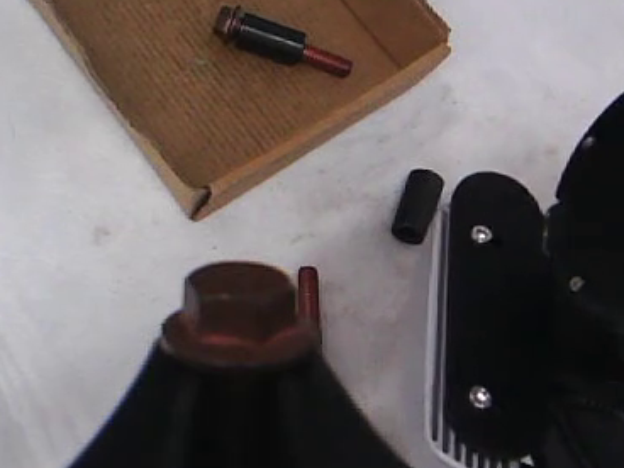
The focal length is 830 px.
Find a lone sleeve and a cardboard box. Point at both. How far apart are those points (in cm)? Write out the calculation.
Lone sleeve: at (419, 206), depth ≈ 40.2 cm
Cardboard box: at (138, 44), depth ≈ 42.7 cm
Gap across the image ≈ 16.0 cm
Depth gap = 42.7 − 40.2 = 2.5 cm
Straight-line distance = √(gap across the image² + depth gap²) = √(16.0² + 2.5²) = 16.2 cm
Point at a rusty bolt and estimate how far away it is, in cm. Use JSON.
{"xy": [241, 312], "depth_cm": 10.0}
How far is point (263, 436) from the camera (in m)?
0.10
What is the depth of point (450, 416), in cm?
20.1
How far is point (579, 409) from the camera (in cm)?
23.3
